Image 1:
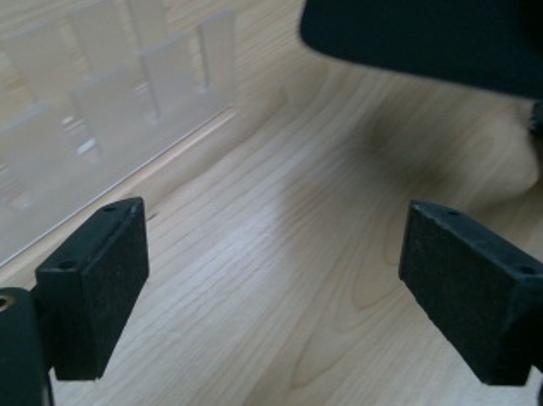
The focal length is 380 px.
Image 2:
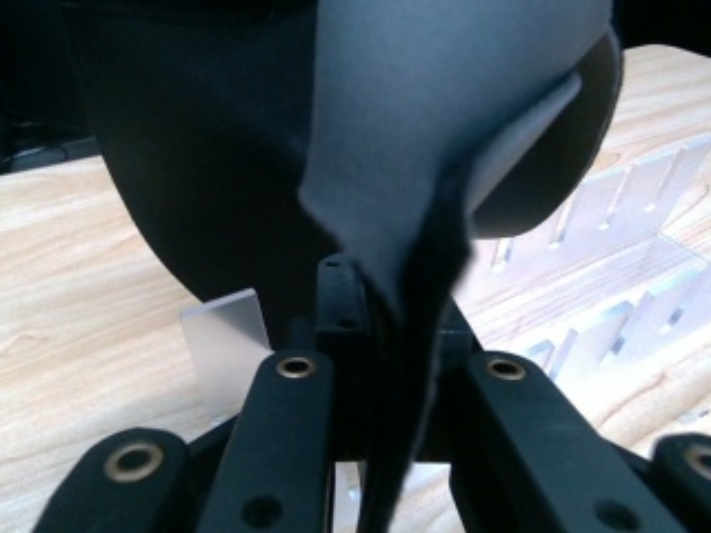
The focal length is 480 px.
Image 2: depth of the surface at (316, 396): 68 mm
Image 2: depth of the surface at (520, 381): 74 mm
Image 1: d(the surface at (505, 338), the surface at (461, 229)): 26 mm
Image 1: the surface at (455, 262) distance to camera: 92 mm
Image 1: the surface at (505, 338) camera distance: 79 mm
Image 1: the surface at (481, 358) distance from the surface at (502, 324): 12 mm
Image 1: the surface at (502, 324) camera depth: 78 mm
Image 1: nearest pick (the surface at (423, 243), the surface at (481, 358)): the surface at (481, 358)
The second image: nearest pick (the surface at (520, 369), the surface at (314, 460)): the surface at (314, 460)
